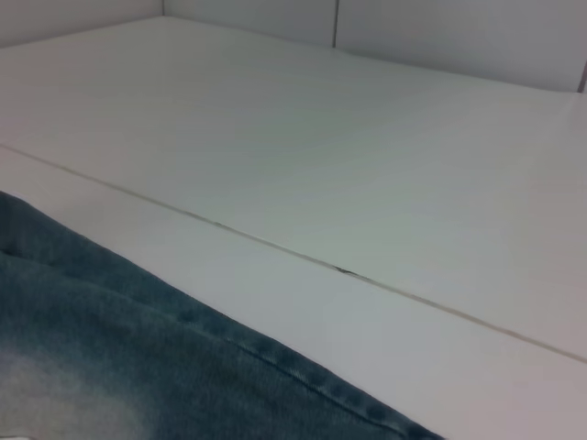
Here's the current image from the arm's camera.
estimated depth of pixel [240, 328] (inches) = 13
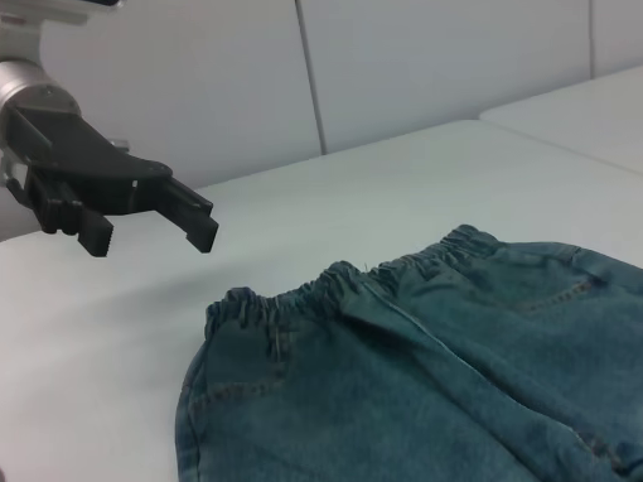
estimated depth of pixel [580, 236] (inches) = 24
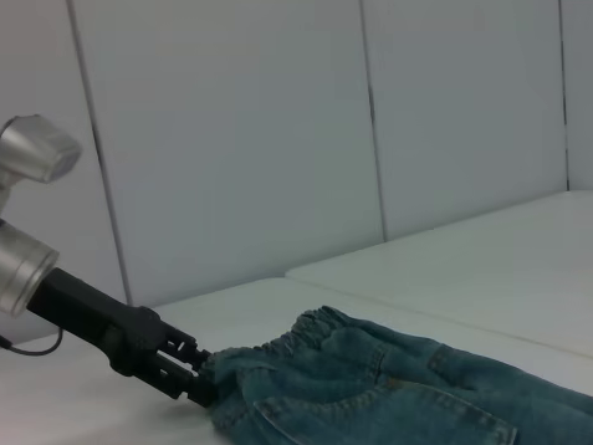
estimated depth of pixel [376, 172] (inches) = 42
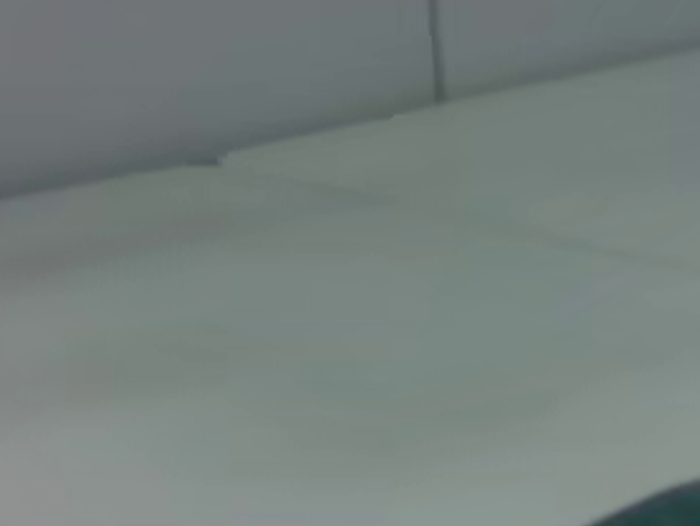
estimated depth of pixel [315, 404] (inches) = 20
